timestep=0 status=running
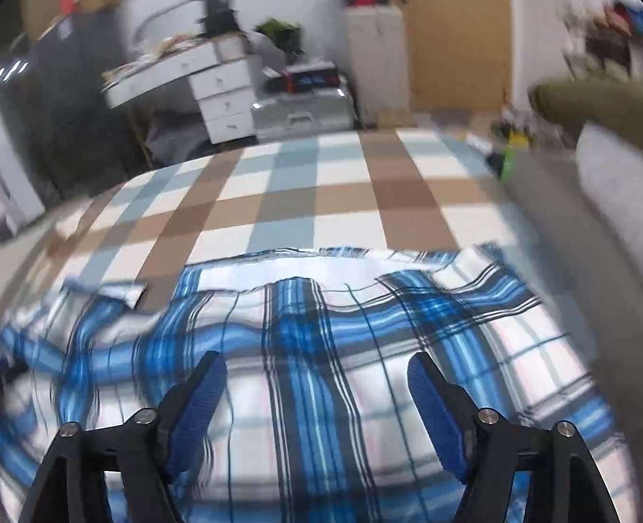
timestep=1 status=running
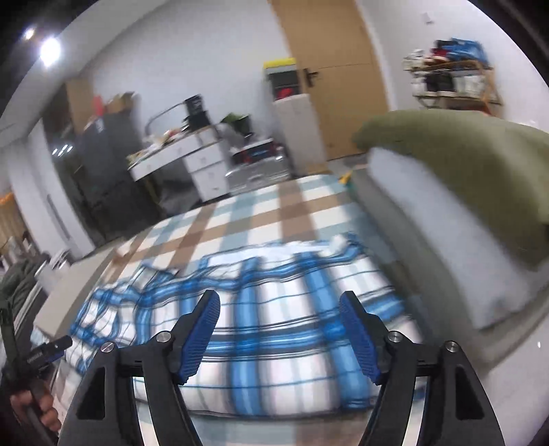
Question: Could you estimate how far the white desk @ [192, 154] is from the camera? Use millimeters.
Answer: 1470 mm

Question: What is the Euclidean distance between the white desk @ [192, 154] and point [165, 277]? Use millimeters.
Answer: 1460 mm

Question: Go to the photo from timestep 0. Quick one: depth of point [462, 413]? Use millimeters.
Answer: 70 mm

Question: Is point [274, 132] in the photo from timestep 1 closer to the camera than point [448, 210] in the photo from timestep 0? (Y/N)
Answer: N

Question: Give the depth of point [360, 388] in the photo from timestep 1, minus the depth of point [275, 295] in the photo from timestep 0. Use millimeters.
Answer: -89 mm

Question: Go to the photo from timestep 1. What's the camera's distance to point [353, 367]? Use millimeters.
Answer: 129 mm

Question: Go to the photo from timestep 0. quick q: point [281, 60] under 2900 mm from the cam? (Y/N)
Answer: Y

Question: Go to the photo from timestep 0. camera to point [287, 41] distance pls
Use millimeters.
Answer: 1238 mm

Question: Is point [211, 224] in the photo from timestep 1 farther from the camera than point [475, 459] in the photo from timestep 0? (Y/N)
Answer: Y

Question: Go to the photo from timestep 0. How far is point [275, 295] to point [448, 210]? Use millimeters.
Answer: 176 mm

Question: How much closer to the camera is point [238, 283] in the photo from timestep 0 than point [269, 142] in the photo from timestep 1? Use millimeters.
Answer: 1041 mm

